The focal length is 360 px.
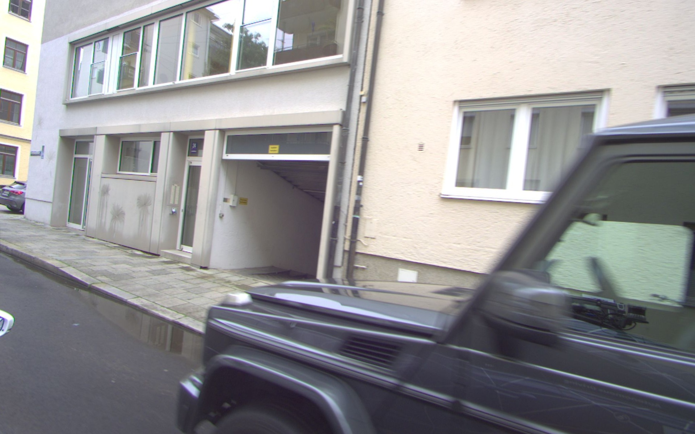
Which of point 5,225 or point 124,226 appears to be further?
point 5,225

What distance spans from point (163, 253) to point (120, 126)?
3.86 meters

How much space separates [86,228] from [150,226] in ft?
10.5

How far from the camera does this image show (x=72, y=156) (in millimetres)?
11817

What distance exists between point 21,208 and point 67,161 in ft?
19.5

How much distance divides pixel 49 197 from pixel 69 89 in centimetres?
351

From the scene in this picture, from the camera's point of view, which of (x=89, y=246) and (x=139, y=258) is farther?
(x=89, y=246)

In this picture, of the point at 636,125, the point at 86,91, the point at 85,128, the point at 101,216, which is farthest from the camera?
the point at 86,91

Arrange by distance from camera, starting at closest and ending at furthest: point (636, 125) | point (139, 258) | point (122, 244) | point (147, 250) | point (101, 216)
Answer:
point (636, 125)
point (139, 258)
point (147, 250)
point (122, 244)
point (101, 216)

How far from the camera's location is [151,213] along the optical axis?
8621 millimetres

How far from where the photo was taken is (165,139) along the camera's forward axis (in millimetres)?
8454

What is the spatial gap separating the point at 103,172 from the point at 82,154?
2.53 m

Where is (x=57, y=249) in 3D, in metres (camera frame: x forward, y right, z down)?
(7.94, -6.48, 0.49)

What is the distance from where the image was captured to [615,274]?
4.20 ft

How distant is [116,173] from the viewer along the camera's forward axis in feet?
33.7

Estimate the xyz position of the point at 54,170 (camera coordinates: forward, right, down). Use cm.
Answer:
(1189, -980, -181)

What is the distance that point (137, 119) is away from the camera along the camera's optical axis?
9.38 m

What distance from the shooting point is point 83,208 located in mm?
12042

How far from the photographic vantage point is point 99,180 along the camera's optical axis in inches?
396

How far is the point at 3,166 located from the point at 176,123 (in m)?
23.4

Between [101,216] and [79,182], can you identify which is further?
[79,182]

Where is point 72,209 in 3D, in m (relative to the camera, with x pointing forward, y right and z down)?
(11.98, -9.26, -0.54)

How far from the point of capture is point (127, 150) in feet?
34.4
